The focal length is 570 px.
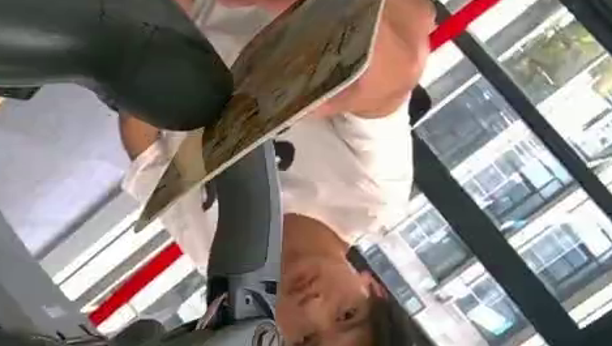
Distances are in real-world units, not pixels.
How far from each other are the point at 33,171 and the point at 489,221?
2.42m

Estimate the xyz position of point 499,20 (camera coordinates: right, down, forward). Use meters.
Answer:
(1.036, -0.827, 3.361)

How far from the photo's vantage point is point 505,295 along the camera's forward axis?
127.16 inches

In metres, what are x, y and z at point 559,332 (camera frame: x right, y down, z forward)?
(1.316, 0.847, 3.112)

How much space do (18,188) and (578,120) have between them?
9.666 ft

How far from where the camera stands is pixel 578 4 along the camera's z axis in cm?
333.0

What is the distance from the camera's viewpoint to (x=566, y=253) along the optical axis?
126.67 inches

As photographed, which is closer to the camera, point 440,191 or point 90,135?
point 90,135

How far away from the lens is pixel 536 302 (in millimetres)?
3161

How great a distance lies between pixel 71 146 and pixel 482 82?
224.3 centimetres

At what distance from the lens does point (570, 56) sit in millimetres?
3314

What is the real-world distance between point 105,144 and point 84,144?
181 mm

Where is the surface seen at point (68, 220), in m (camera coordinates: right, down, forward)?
(-1.521, 0.296, 3.429)

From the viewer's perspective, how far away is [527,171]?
3.29 metres

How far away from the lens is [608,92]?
3276mm

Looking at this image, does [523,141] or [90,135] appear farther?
[523,141]

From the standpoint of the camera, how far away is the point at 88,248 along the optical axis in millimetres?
3502

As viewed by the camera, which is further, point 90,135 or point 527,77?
point 527,77

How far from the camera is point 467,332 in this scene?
127.40 inches

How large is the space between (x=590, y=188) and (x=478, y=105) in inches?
28.59

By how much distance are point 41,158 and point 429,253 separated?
215.0 centimetres
